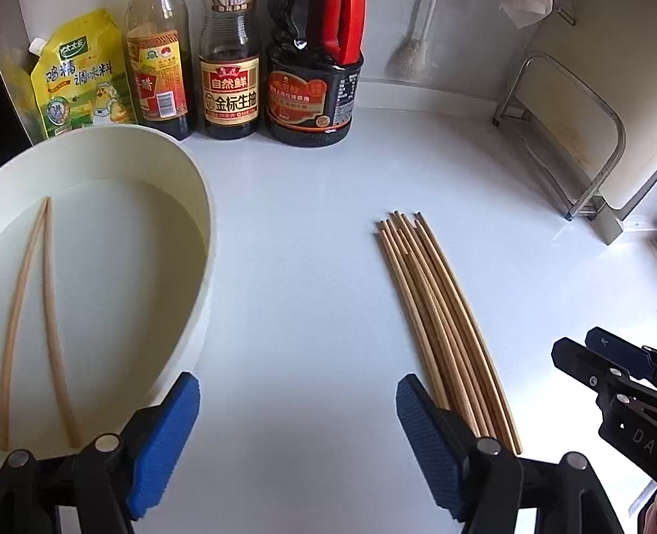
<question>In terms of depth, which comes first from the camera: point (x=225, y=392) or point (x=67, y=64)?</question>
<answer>Point (x=225, y=392).</answer>
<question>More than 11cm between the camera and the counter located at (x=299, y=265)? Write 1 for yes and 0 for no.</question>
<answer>1</answer>
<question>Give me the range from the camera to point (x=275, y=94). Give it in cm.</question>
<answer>31.1cm.</answer>
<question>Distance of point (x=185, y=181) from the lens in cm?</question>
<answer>22.8cm.</answer>
